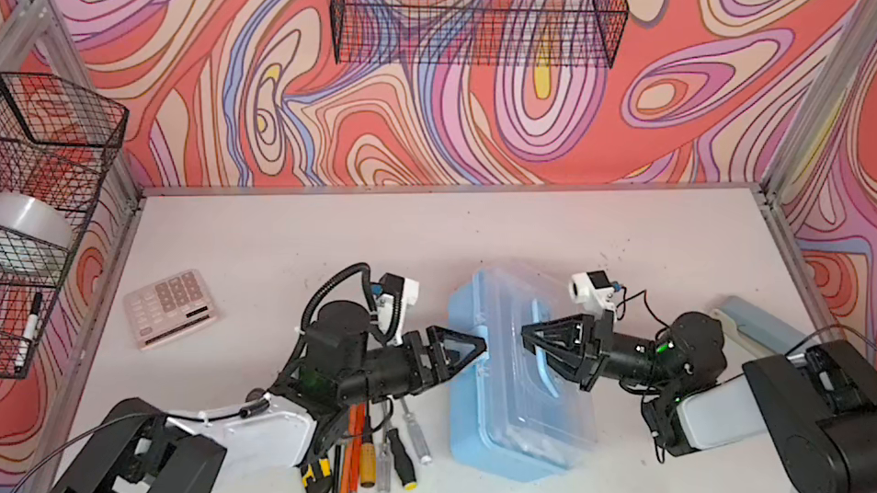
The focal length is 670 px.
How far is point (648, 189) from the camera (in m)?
1.275
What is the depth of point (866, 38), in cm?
102.1
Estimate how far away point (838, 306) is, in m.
1.099
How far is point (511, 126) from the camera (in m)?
1.186
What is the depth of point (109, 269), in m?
1.182
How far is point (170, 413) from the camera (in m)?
0.520
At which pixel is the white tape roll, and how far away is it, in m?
(27, 239), 0.713 m
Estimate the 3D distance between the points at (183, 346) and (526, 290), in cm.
50.9
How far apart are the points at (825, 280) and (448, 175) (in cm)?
67.5
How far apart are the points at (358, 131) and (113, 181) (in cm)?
45.3
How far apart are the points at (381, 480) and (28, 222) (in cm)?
52.5
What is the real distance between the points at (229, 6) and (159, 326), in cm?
49.1
